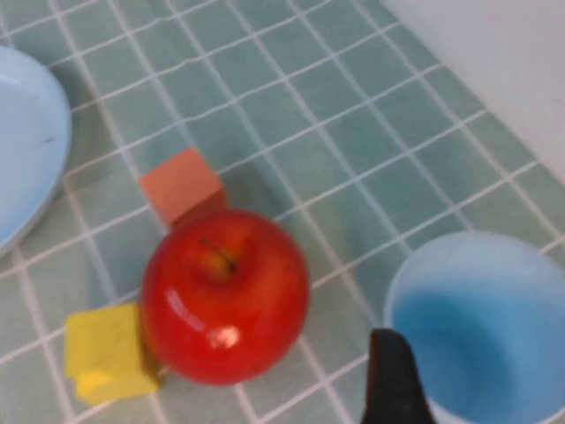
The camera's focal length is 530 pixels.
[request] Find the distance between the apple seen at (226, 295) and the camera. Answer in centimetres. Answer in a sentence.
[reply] In this image, the depth of the apple seen at (226, 295) is roughly 25 centimetres.
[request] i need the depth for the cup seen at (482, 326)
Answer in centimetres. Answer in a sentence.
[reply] The distance between the lens and the cup seen at (482, 326) is 29 centimetres.
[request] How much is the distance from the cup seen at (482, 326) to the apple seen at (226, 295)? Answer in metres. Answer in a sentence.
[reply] Measured in 3D, the distance from the cup seen at (482, 326) to the apple seen at (226, 295) is 0.14 metres.
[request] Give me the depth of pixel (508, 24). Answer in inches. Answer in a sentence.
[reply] The depth of pixel (508, 24) is 13 inches.
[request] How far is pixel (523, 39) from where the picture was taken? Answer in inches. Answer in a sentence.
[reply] In camera coordinates, pixel (523, 39) has a depth of 12 inches.
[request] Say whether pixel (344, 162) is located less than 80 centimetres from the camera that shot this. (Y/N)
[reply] Y
